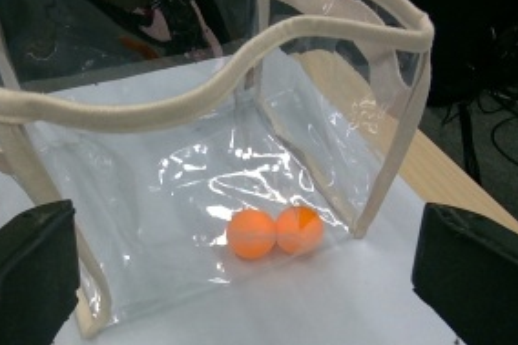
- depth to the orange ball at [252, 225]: 319 mm
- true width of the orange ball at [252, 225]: 38 mm
